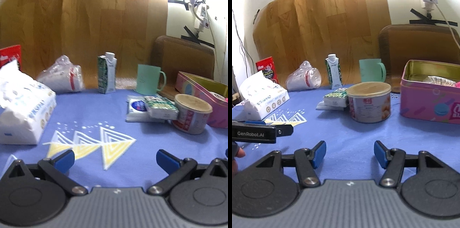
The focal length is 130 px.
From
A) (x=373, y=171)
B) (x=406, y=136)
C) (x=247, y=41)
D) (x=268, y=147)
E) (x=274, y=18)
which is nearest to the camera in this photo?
(x=373, y=171)

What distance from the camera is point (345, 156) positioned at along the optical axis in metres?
0.17

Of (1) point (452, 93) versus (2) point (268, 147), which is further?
(2) point (268, 147)

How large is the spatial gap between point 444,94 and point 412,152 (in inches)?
4.21

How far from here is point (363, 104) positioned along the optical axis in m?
0.21

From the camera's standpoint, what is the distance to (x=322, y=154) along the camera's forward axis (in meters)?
0.12

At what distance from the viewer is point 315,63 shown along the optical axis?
57.0cm

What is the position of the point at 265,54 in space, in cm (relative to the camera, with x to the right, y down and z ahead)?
(-47.4, -34.3, 60.3)

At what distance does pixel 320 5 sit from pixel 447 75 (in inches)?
23.21

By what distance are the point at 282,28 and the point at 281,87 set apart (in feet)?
1.22

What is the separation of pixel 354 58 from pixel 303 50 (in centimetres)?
25.5

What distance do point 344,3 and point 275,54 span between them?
445 millimetres

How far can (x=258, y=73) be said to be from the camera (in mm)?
365

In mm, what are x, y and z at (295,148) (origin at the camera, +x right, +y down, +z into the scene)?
(-82, 56, 197)

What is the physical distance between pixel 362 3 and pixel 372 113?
462mm

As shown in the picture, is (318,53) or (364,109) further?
(318,53)

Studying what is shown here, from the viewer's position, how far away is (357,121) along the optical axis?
0.24 m

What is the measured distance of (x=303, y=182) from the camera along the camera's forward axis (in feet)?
0.19

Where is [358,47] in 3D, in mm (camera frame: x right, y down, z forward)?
(48, -271, 483)

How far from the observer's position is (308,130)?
9.47 inches

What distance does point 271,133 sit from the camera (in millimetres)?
143

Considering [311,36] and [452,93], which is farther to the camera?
[311,36]

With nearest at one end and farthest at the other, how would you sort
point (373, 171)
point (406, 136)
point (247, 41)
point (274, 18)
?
1. point (373, 171)
2. point (406, 136)
3. point (274, 18)
4. point (247, 41)
